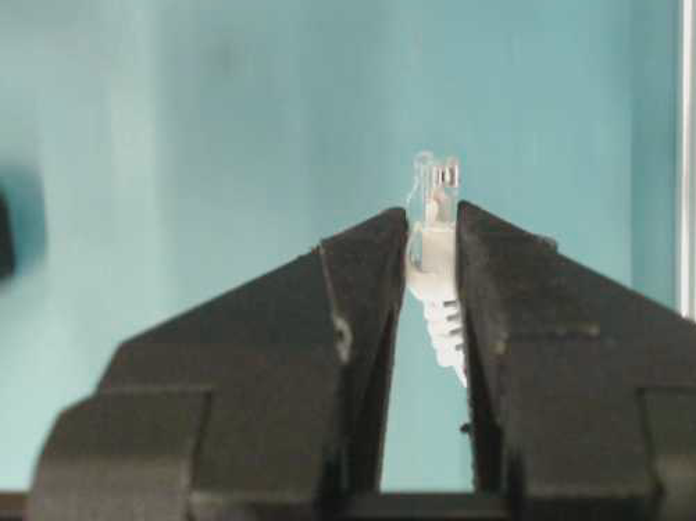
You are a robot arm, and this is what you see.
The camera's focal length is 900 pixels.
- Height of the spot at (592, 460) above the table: 18.2 centimeters
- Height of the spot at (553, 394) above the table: 17.4 centimeters
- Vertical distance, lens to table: 23.9 centimeters
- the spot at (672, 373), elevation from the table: 17.1 centimeters
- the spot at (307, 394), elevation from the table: 17.8 centimeters
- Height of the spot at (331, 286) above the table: 15.4 centimeters
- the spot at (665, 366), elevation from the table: 17.0 centimeters
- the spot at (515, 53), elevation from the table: 0.0 centimeters
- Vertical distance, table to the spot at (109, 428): 18.3 centimeters
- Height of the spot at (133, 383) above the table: 17.8 centimeters
